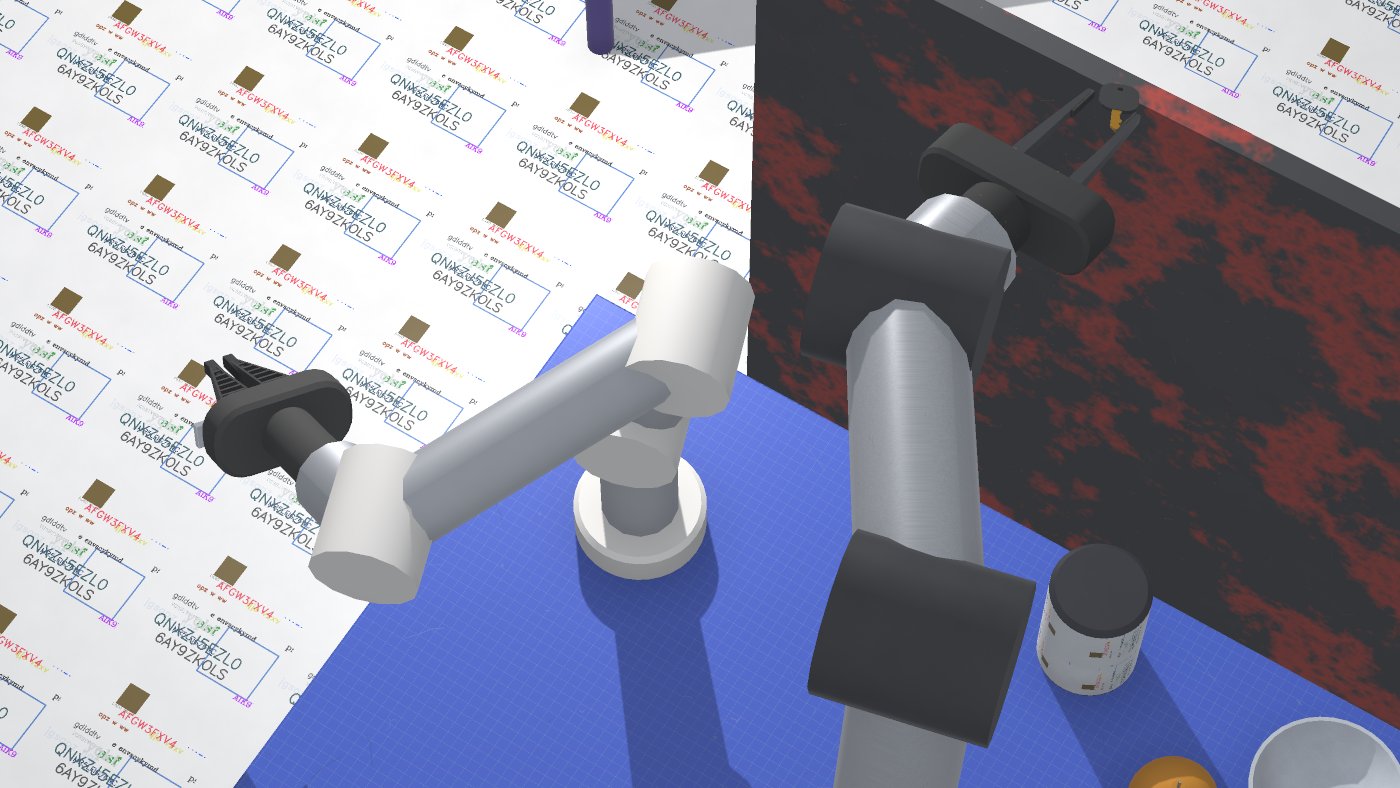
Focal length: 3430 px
Would you say the can at [1094, 619] sits under 2 meters away from the camera? True or false? Answer: false
How far into the scene is point [1362, 761], counting from the camera? Answer: 2.47 meters
Compared with point [620, 518], is point [355, 89] farther from the camera? True or false? Answer: true
Between point [1362, 761] and the key at [1118, 101], what's the distance? Answer: 0.52 meters
